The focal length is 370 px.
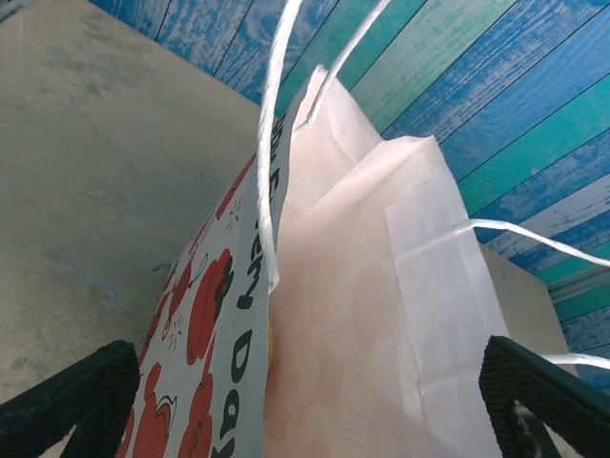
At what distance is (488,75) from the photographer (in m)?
0.559

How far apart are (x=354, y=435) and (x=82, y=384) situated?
19.8 centimetres

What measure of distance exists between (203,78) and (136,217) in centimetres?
27.5

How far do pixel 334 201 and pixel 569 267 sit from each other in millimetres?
874

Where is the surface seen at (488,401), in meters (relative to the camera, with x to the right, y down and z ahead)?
(0.045, 0.043, 0.092)

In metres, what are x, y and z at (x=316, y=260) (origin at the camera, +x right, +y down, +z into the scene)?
(0.008, 0.025, 0.303)

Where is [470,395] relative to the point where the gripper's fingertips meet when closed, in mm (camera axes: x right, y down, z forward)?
(77, 45, 78)

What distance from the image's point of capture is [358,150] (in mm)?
230

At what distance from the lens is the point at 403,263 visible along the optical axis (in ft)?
0.748

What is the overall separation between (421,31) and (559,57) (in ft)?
0.673

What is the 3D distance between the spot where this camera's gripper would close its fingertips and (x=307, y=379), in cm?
21.0

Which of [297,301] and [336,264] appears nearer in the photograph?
[336,264]

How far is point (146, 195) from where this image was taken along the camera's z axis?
0.405m

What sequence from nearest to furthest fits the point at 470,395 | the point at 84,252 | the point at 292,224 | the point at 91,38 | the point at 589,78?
the point at 470,395 → the point at 292,224 → the point at 84,252 → the point at 91,38 → the point at 589,78

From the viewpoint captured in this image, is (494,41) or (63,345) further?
(494,41)

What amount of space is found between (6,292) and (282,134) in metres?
0.275

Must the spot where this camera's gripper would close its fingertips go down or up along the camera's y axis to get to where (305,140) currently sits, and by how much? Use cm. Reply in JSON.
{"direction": "up", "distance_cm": 8.8}

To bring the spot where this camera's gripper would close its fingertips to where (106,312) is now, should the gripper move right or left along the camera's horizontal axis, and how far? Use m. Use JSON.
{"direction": "left", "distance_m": 0.177}

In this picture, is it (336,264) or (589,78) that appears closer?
(336,264)

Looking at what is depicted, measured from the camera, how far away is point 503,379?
0.277 ft

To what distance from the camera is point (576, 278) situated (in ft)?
2.918

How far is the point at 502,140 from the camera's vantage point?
2.101 ft

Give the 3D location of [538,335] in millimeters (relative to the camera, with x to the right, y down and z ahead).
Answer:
(477, 217, 757)

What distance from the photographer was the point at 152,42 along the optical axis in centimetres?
53.1

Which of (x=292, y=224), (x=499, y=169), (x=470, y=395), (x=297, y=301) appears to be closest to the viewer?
(x=470, y=395)

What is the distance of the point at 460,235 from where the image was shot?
0.678ft

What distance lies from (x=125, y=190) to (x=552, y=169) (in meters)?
0.706
